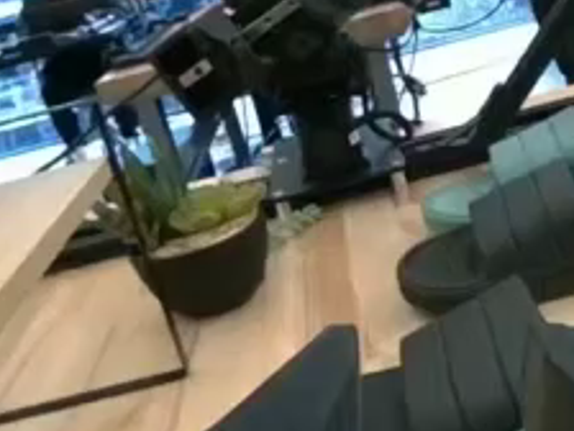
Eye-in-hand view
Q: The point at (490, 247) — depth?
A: 489mm
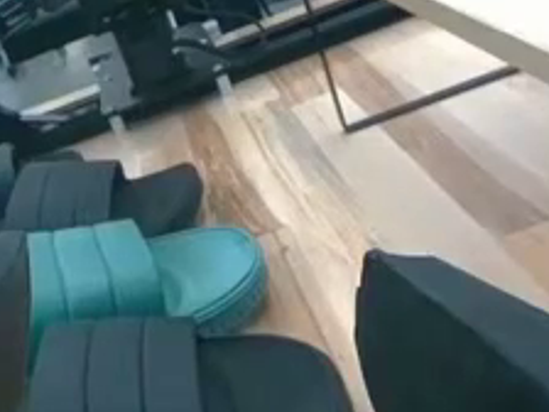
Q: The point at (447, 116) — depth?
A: 568mm
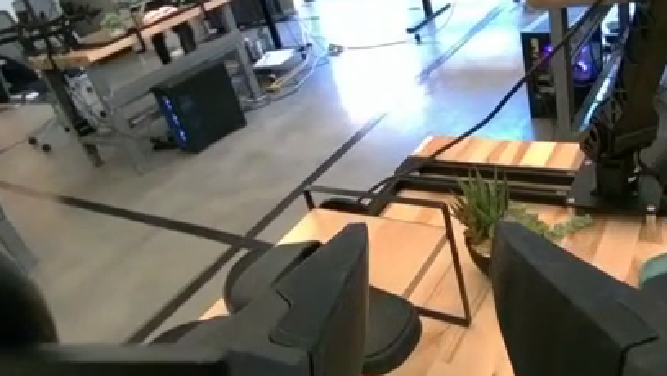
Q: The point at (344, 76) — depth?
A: 4121mm
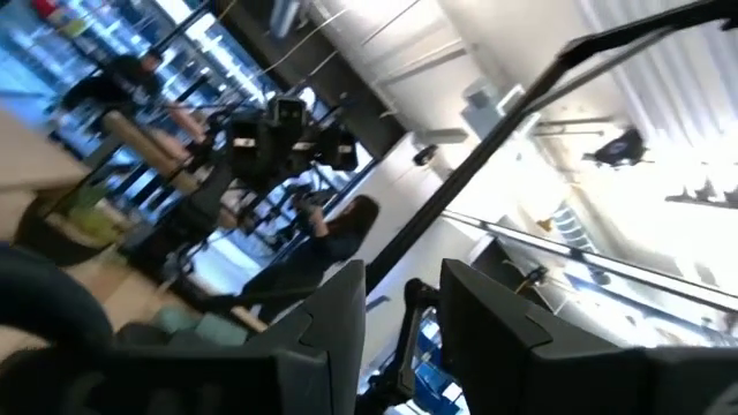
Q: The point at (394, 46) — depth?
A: 3605mm
